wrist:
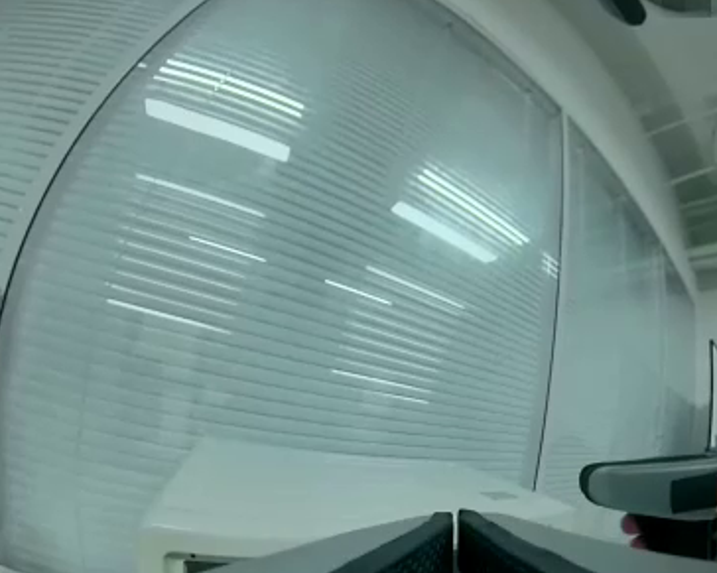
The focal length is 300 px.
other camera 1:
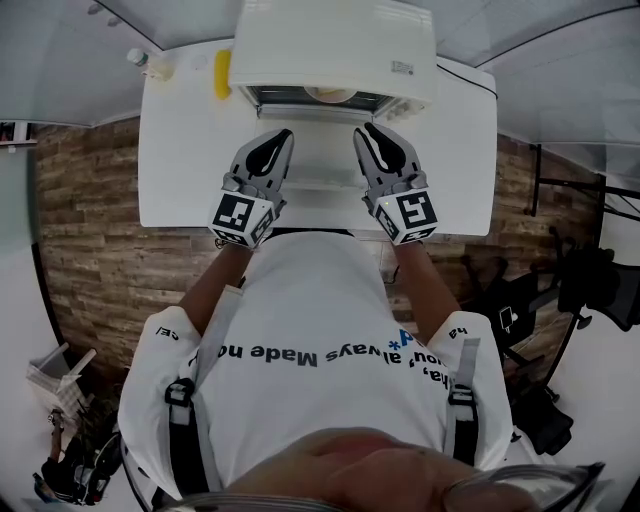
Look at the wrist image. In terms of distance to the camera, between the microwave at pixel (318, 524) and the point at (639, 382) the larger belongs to the point at (639, 382).
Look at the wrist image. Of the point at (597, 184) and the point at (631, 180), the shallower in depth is the point at (597, 184).
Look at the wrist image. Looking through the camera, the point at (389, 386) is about 48.8 cm away.
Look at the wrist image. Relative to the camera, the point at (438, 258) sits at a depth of 58.9 cm.
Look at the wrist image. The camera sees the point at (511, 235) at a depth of 68.8 cm.
